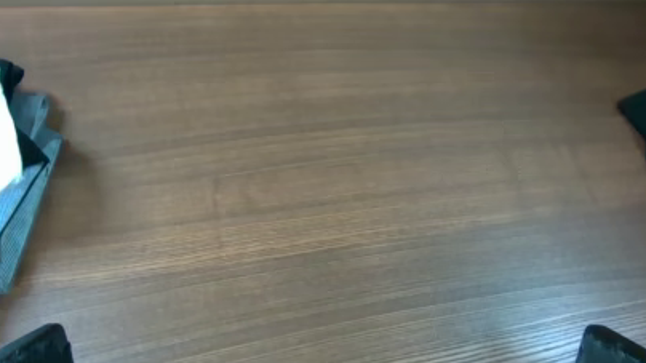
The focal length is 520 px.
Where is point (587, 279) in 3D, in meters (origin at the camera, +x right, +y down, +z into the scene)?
(0.305, 0.112, 0.594)

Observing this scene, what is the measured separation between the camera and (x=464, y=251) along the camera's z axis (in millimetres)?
583

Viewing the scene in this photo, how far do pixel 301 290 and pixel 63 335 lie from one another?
0.44 m

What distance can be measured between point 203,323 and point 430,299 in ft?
0.76

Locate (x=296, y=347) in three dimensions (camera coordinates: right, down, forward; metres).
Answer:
(-0.025, 0.157, 0.495)

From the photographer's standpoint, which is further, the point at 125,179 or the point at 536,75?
the point at 536,75

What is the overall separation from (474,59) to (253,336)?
50.2 cm

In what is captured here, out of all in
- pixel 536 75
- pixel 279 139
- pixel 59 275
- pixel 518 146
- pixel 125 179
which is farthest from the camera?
pixel 536 75

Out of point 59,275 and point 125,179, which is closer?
point 59,275

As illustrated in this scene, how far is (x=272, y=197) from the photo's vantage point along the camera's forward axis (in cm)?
57.2

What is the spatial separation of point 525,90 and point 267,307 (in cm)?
48.3

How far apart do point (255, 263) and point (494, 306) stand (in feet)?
0.85

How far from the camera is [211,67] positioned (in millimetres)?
650

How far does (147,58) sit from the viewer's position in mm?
640

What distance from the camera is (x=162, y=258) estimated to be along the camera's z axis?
0.52m

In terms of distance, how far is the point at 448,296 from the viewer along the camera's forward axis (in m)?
0.55

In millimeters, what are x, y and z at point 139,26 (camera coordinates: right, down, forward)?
(-236, -200, 664)

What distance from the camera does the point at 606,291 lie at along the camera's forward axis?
1.938ft

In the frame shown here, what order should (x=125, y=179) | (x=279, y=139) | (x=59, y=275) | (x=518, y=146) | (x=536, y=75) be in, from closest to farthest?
1. (x=59, y=275)
2. (x=125, y=179)
3. (x=279, y=139)
4. (x=518, y=146)
5. (x=536, y=75)

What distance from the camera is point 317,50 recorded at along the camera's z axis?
70.1cm

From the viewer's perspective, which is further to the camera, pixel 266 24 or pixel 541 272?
pixel 266 24

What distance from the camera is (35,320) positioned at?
0.47m

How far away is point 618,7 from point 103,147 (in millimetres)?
866
